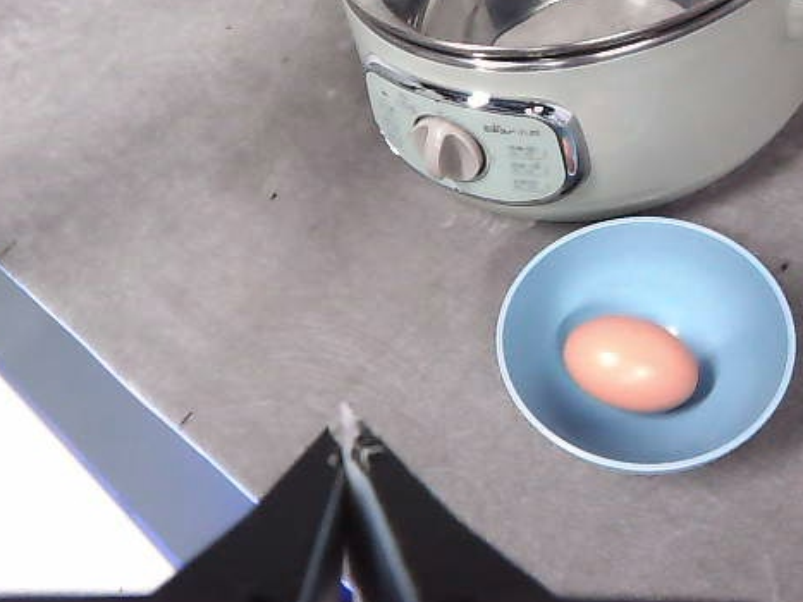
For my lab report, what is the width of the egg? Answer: 4.2 centimeters
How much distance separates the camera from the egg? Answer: 34.9 centimeters from the camera.
